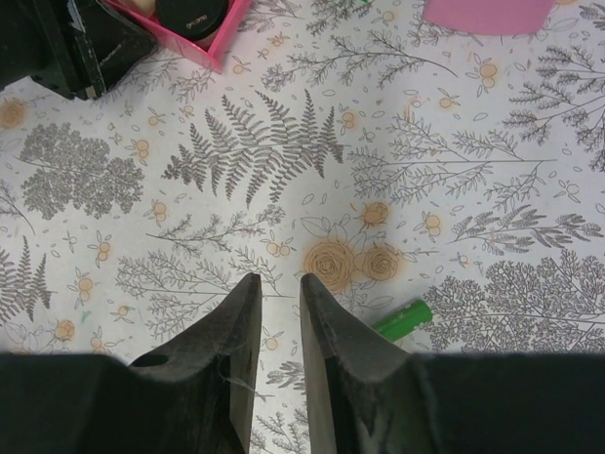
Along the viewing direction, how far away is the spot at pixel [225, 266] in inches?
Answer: About 13.8 inches.
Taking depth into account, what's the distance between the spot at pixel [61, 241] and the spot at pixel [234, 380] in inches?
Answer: About 13.9 inches.
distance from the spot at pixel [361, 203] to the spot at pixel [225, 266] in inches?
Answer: About 4.8 inches.
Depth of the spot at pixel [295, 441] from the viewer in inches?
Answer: About 13.0 inches.
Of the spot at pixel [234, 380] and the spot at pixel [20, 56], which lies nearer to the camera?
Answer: The spot at pixel [234, 380].
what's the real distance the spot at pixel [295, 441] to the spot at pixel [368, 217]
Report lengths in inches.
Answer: About 7.4 inches.
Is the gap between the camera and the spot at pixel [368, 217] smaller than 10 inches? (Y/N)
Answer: N.
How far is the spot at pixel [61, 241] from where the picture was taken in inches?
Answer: About 14.5 inches.
